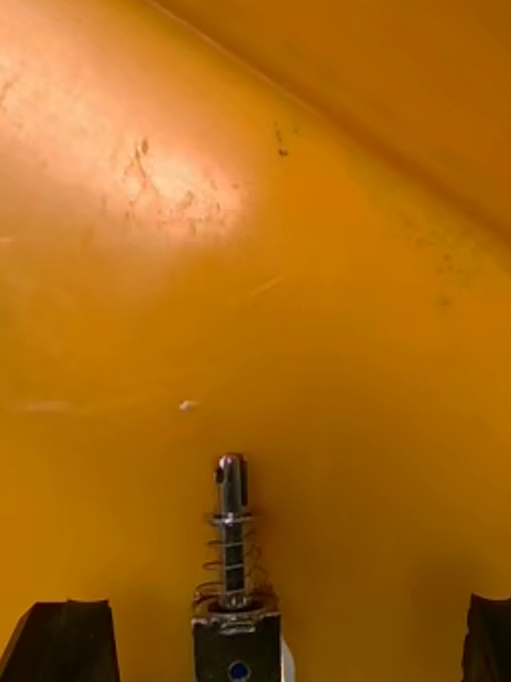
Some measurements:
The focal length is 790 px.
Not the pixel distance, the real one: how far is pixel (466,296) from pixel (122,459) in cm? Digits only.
6.6

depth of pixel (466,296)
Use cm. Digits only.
13.9

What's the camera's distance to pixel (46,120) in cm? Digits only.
13.4

